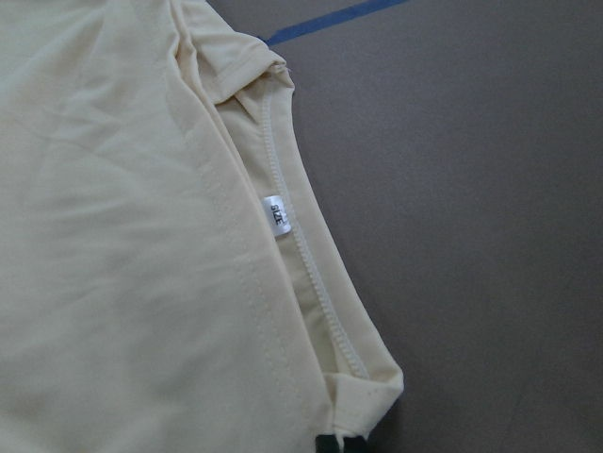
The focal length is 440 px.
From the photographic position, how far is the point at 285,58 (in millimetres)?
248

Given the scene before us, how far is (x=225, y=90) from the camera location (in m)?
0.232

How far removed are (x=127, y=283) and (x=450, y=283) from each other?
14.0cm

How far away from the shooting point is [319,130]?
22.3 cm

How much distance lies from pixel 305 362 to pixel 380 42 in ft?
0.581

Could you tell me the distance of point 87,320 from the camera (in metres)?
0.188

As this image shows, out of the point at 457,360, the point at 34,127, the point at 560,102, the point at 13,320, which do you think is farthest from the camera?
the point at 34,127

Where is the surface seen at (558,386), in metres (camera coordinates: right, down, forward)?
(0.094, 0.059, 0.159)

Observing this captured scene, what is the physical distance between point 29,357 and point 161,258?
0.219 feet

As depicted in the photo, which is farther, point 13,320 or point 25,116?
point 25,116

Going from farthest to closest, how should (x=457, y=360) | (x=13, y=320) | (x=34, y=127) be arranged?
1. (x=34, y=127)
2. (x=13, y=320)
3. (x=457, y=360)

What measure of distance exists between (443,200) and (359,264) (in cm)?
4.9

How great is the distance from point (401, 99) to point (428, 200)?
60 mm

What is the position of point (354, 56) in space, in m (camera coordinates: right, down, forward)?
(0.029, -0.094, 0.242)

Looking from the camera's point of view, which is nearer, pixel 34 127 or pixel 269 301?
pixel 269 301

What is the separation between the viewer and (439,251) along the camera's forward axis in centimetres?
18.8

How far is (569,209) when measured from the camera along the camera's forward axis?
0.188 metres

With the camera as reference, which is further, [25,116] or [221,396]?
[25,116]

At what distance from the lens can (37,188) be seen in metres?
0.220

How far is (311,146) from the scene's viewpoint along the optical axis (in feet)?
0.721

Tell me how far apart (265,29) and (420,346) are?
19.9 centimetres

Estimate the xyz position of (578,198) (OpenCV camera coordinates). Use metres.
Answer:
(0.120, -0.012, 0.189)

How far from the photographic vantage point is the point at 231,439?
16.5cm
